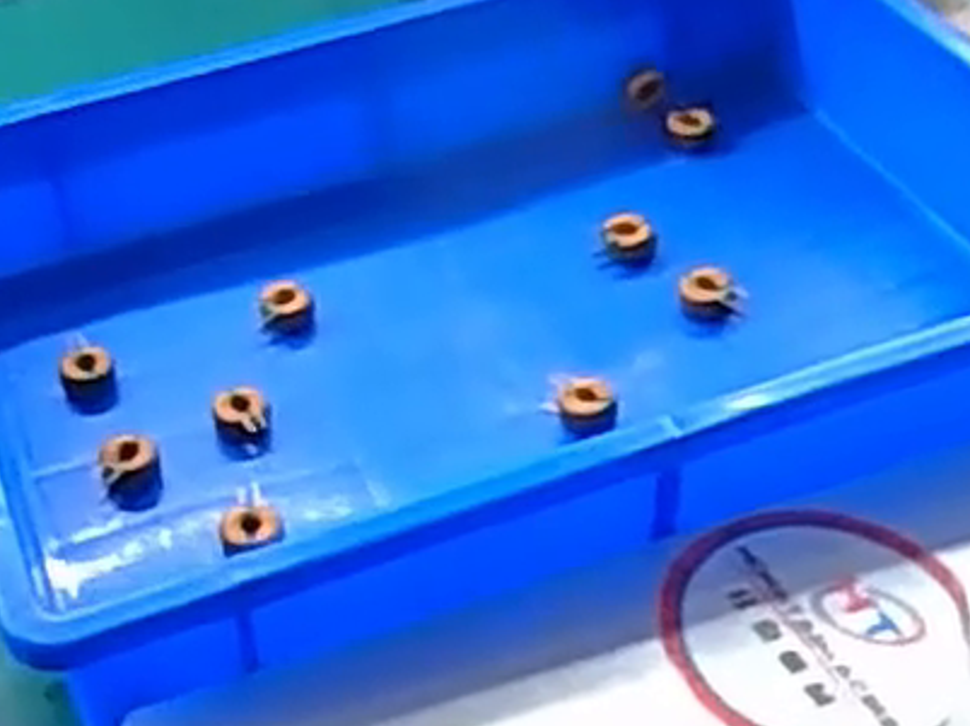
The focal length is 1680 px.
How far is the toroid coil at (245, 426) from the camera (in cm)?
65.5
